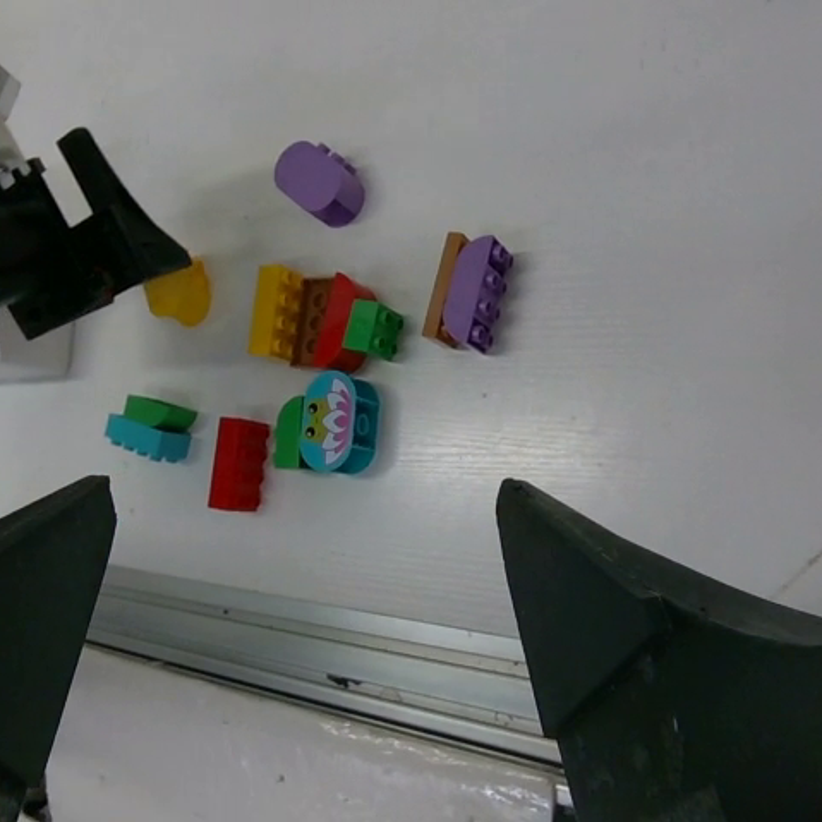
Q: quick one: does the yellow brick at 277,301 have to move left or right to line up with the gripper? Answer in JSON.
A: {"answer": "right"}
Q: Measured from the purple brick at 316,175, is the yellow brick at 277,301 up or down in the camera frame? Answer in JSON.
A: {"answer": "down"}
